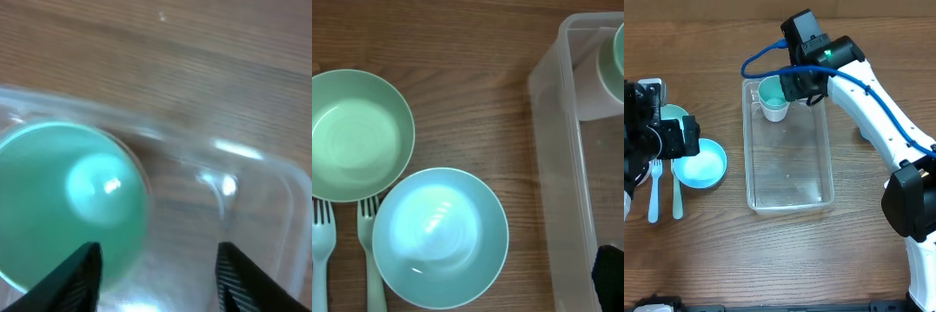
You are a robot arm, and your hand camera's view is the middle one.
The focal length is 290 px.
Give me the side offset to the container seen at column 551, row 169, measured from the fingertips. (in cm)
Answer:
Right 10.0 centimetres.
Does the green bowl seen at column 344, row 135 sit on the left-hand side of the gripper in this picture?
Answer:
Yes.
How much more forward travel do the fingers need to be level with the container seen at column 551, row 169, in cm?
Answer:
18.6 centimetres.
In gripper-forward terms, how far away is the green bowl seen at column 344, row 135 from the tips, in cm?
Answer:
20.4 centimetres.
